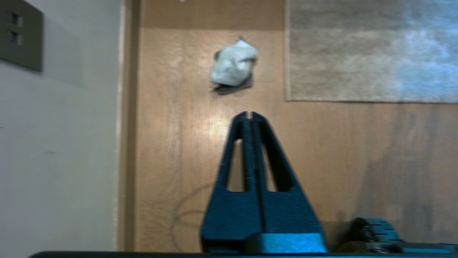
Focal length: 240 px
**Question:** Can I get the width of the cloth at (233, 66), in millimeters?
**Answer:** 93 mm

